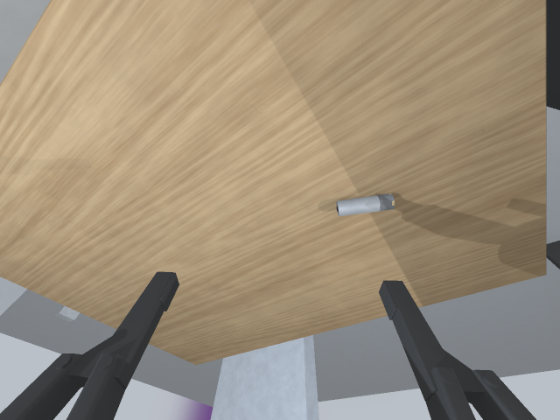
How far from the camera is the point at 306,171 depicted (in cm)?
29.2

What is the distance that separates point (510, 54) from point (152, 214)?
44.8 cm

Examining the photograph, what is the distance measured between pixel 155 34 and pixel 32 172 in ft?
0.855

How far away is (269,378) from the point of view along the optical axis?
1290mm

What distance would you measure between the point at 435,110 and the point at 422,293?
34.9 centimetres

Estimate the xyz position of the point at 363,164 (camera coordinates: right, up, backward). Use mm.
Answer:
(102, 56, -283)

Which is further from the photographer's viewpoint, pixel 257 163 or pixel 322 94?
pixel 257 163

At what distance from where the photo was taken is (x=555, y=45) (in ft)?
1.766

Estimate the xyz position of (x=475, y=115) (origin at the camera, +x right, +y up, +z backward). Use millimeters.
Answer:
(206, 100, -244)

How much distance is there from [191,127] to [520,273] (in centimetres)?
56.7

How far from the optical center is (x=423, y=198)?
0.310 m

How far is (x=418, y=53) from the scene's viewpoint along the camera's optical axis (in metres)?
0.214

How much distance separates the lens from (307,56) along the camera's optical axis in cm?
21.8

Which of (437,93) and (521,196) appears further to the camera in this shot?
(521,196)

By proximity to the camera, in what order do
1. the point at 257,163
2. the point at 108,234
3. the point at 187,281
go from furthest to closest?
1. the point at 187,281
2. the point at 108,234
3. the point at 257,163

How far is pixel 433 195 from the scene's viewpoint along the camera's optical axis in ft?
1.008

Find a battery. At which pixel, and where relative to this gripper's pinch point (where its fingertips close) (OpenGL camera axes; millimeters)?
(366, 205), offset (111, 44, -176)

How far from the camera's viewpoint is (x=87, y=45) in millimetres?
219
